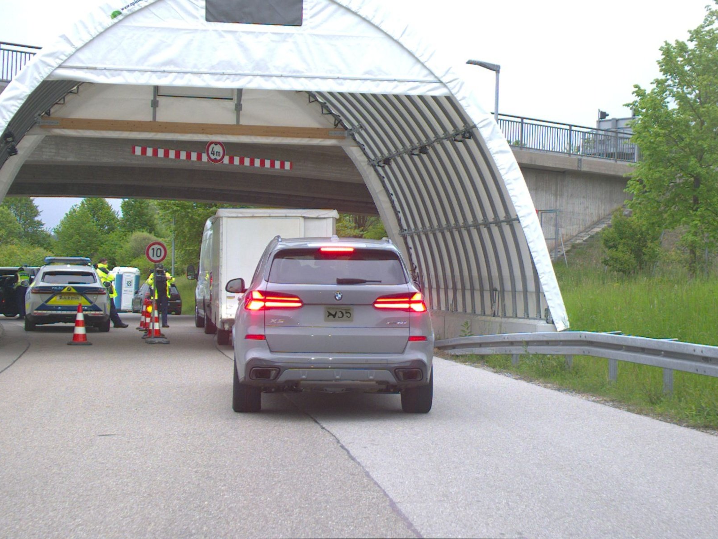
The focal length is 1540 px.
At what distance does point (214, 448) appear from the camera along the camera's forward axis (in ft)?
40.2

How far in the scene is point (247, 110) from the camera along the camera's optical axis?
35.3m

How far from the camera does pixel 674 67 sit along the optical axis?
3624 cm

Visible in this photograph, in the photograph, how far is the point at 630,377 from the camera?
62.4 feet

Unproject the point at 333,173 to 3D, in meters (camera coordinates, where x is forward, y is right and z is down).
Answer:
(51.58, -0.85, -3.19)

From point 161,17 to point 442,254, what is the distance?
37.3ft

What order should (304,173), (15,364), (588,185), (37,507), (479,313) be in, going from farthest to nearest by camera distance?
(588,185), (304,173), (479,313), (15,364), (37,507)

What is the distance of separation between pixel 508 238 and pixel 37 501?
65.9 ft

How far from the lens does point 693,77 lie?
36.6m

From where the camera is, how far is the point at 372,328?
14.3m

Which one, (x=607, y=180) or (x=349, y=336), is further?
(x=607, y=180)

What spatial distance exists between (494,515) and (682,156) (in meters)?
27.6

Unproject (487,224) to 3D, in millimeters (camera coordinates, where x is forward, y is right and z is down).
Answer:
(29631, 2482, -868)

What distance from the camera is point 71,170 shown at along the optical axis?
51.0m

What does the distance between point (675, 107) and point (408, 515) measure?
2782cm

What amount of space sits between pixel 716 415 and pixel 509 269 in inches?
578

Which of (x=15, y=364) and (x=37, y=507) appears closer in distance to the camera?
(x=37, y=507)

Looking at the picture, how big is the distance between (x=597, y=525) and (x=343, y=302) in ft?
19.2

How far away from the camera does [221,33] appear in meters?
25.2

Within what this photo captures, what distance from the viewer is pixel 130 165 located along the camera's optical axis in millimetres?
52394

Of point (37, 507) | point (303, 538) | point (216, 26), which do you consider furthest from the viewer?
point (216, 26)

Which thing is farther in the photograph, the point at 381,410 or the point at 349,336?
the point at 381,410

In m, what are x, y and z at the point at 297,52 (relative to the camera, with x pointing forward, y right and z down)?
(25.41, -1.02, -3.55)
